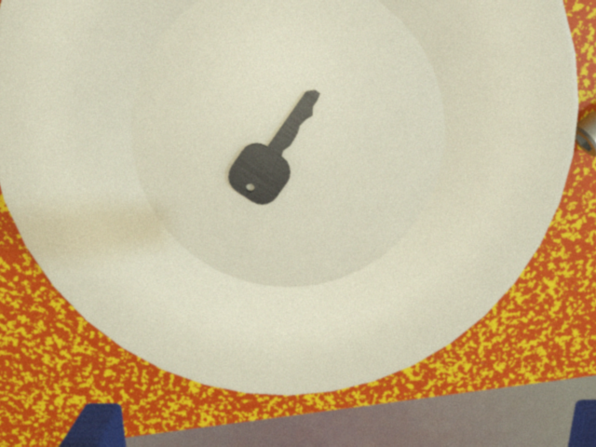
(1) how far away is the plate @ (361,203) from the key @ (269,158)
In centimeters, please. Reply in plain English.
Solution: The actual distance between the key @ (269,158) and the plate @ (361,203) is close to 5.0 cm.
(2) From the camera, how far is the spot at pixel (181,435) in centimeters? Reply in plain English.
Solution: The spot at pixel (181,435) has a depth from the camera of 121.6 cm.
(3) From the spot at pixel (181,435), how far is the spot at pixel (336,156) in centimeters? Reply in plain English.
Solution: The estimated distance from the spot at pixel (336,156) to the spot at pixel (181,435) is 115.5 cm.
